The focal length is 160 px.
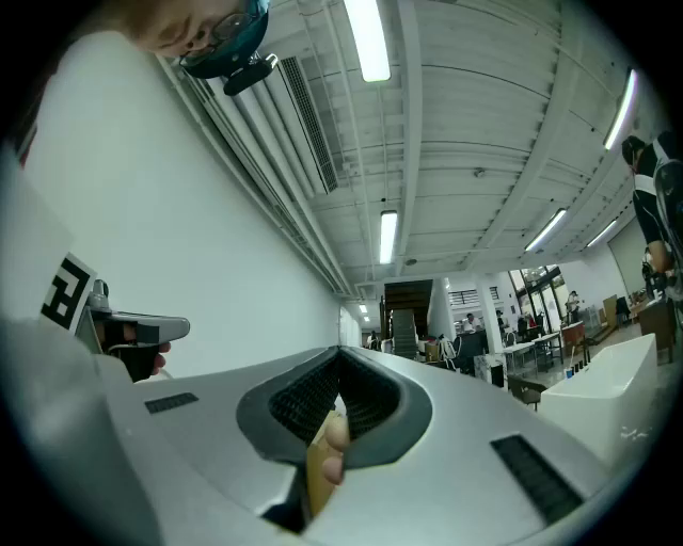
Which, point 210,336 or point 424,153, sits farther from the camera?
point 424,153

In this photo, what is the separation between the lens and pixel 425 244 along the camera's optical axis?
263.6 cm

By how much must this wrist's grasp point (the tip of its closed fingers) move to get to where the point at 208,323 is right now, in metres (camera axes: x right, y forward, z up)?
(-0.936, 0.793, -0.324)

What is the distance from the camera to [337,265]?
266.4 centimetres

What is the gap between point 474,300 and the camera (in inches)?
157.33

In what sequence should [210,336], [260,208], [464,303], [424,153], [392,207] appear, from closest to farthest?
[210,336] < [424,153] < [260,208] < [392,207] < [464,303]

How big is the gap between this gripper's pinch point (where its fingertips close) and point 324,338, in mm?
3309

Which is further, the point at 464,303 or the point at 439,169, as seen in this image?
the point at 464,303

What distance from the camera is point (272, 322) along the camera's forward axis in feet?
5.354

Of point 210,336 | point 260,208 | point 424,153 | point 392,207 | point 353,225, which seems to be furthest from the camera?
point 353,225

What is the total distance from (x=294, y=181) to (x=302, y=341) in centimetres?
205.9

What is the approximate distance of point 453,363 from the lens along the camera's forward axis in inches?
83.45

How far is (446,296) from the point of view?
3113 mm

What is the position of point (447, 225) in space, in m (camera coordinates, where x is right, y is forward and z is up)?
(1.607, 2.192, 0.687)

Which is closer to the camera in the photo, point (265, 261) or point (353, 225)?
point (265, 261)

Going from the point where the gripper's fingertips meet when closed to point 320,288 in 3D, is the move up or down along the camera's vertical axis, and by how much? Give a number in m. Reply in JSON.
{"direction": "down", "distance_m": 0.325}

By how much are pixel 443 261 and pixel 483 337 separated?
6.068 feet

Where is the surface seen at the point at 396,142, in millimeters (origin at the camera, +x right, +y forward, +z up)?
(499, 1250, 1210)

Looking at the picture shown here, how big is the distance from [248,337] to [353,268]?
2.478 metres

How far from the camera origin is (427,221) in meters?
2.151

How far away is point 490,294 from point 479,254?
99.7cm

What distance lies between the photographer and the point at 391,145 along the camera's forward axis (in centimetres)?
128.1

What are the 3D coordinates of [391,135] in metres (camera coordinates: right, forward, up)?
(0.437, 1.199, 1.236)

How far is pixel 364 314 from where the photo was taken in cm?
434.0

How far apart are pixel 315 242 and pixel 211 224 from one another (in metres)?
1.306

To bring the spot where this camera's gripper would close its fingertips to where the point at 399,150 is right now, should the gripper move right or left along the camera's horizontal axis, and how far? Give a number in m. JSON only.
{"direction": "right", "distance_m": 0.557}

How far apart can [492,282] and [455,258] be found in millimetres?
1166
